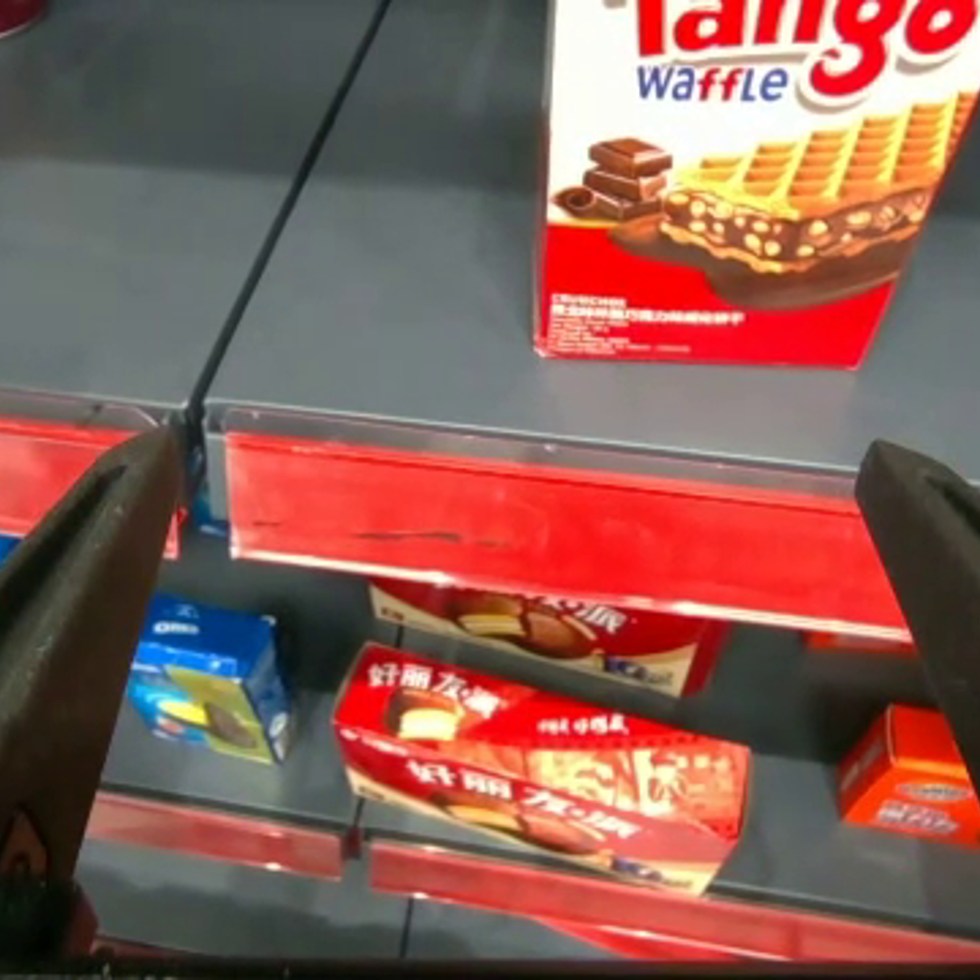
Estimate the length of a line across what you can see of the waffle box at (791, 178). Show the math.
Physical size ≈ 9.7 cm
Edges: (548, 169), (937, 184)
Size in pixels = √((937 − 548)² + (184 − 169)²) = 389 px
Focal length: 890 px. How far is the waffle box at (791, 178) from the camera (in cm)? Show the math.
Distance = focal length × physical size ÷ size in pixels = 890 × 9.7 ÷ 389 = 22.2 cm
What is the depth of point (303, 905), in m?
0.871
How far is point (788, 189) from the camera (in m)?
0.223
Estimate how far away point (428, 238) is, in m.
0.315
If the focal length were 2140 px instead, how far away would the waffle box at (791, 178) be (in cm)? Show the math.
Distance = focal length × physical size ÷ size in pixels = 2140 × 9.7 ÷ 389 = 53.4 cm
